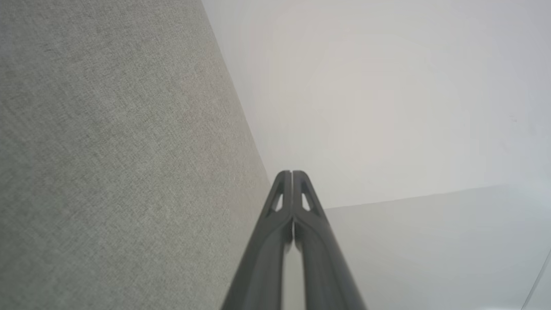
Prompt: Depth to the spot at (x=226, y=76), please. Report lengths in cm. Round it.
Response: 42 cm

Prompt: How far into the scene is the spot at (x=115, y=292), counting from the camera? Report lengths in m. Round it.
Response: 0.17 m

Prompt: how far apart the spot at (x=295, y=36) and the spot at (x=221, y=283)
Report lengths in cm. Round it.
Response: 43 cm

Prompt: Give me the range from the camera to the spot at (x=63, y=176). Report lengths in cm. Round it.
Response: 15 cm

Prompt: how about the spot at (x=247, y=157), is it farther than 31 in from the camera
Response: no

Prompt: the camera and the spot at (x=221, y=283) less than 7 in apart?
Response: no

